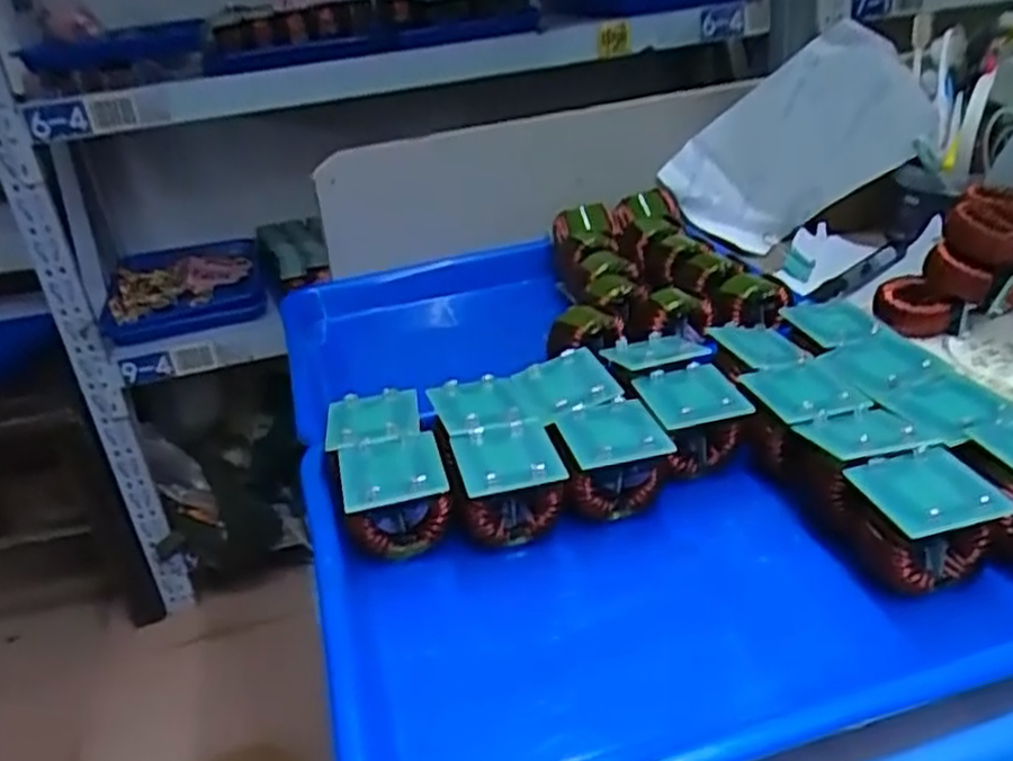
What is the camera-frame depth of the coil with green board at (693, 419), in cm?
42.2
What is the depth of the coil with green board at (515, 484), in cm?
39.3
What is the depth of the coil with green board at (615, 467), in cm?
40.3
